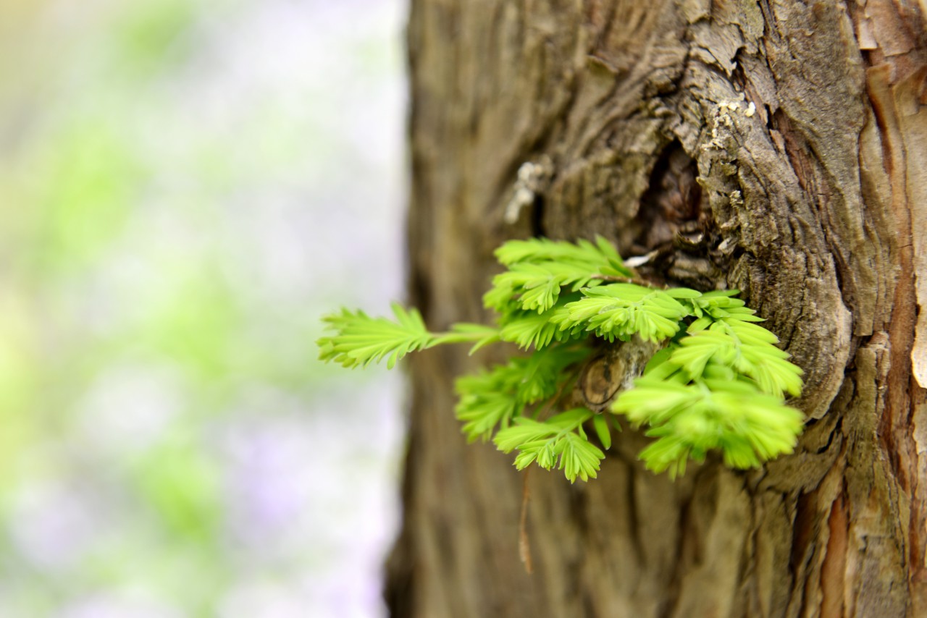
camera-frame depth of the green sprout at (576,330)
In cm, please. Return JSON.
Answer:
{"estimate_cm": 19.3}
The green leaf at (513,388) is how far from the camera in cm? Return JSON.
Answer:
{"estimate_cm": 23.0}
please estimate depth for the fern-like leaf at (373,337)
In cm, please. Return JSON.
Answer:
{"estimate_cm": 21.5}
